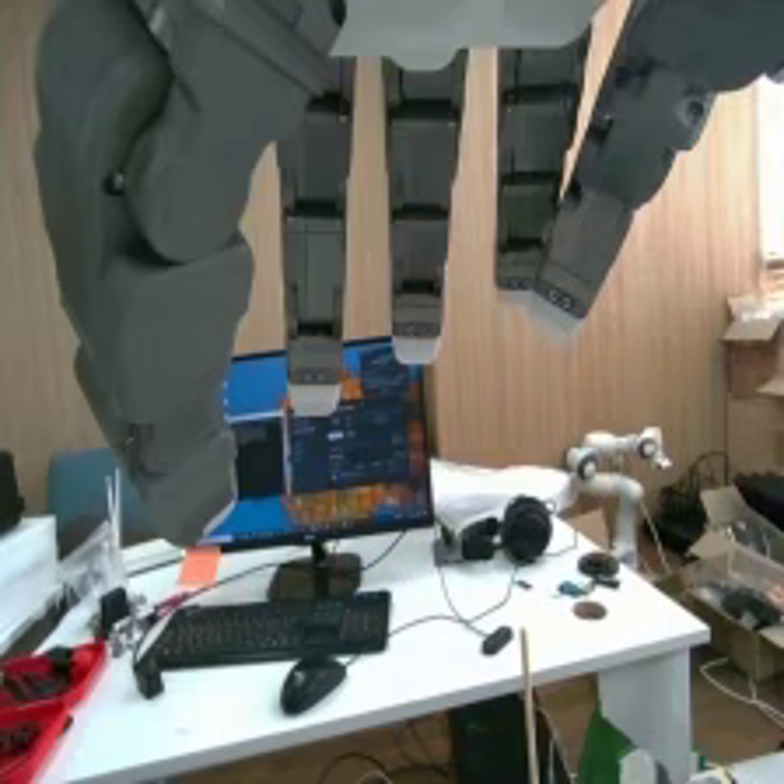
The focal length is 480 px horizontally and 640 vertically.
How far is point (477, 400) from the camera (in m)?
2.68
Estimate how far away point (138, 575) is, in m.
1.22
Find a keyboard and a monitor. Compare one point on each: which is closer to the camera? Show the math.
Keyboard: at (218, 635), depth ≈ 89.0 cm
Monitor: at (362, 470), depth ≈ 105.7 cm
Depths: 89.0 < 105.7
Closer: keyboard
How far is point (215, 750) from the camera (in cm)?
66.0
